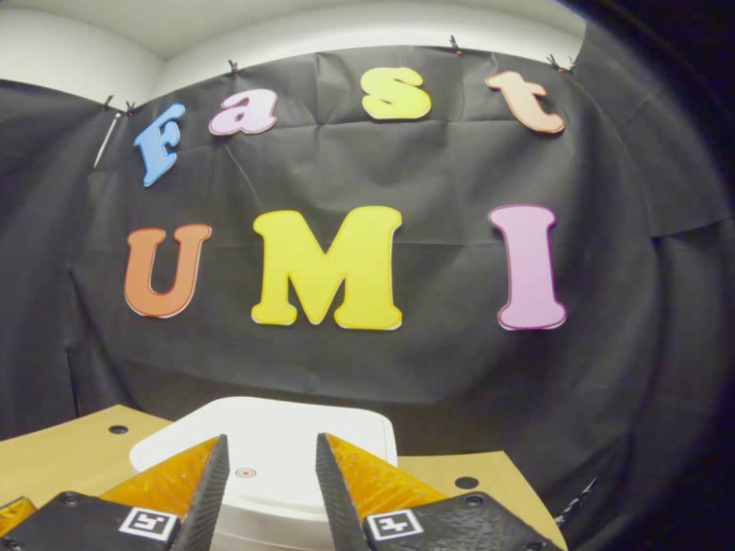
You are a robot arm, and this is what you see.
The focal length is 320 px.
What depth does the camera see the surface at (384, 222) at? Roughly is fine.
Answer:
It's roughly 70 cm from the lens.
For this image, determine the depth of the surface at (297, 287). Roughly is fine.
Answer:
That's 71 cm.
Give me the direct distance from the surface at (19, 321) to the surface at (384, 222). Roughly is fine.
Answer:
My estimate is 122 cm.
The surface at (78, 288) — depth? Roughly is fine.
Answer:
It's about 72 cm away.
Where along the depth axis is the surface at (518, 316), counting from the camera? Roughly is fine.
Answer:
61 cm from the camera.
